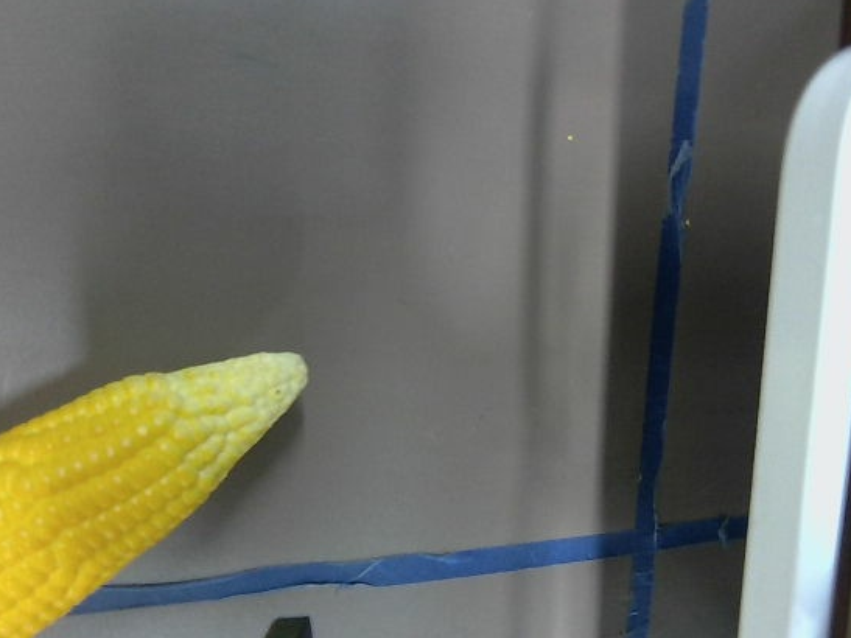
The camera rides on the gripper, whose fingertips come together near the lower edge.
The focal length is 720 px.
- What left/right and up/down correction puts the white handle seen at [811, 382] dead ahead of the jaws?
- right by 4.7 centimetres / up by 5.9 centimetres
